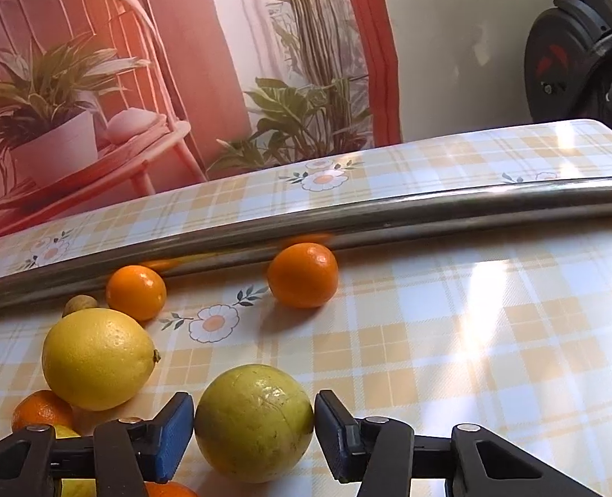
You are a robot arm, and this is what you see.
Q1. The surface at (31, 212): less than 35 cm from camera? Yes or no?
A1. no

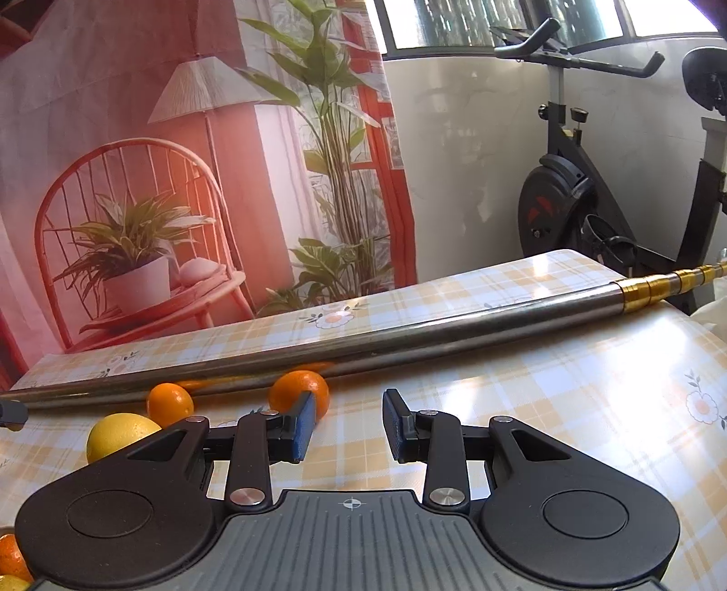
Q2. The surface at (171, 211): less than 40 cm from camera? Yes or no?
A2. no

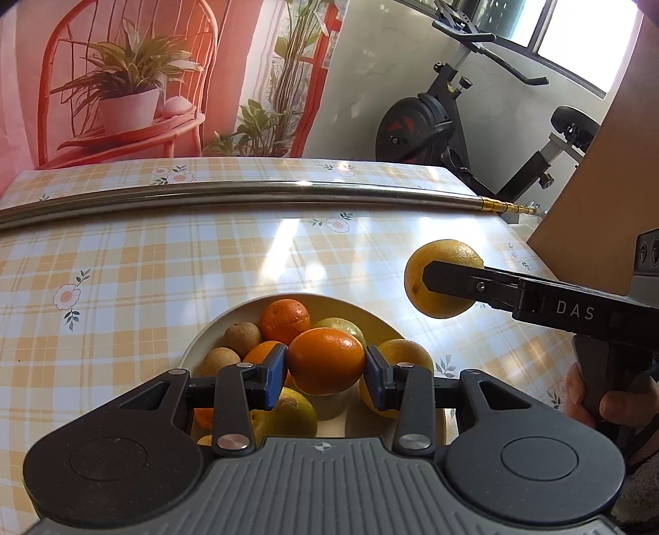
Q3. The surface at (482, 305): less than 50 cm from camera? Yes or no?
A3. yes

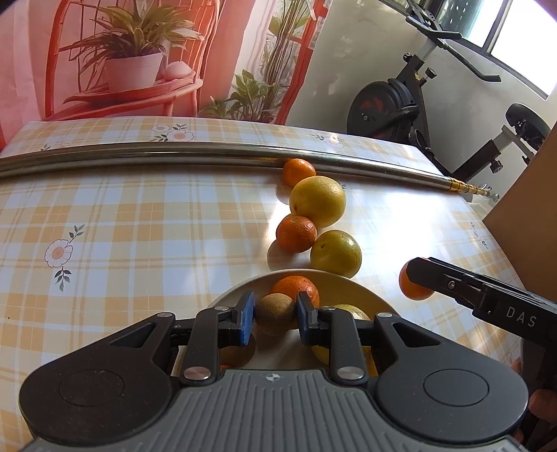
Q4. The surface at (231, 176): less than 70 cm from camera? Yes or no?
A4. yes

